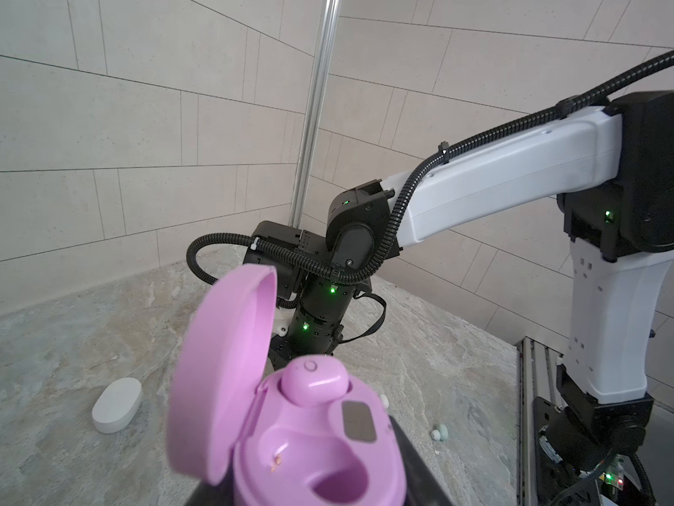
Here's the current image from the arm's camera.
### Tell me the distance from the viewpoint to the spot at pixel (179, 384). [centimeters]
5.9 centimeters.

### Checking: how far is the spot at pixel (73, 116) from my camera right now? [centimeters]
41.3 centimeters.

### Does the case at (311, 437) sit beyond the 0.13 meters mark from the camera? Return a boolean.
False

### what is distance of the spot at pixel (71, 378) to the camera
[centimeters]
32.7 centimeters.

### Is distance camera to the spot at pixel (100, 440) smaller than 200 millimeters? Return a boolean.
False

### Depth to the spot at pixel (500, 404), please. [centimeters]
50.5 centimeters.

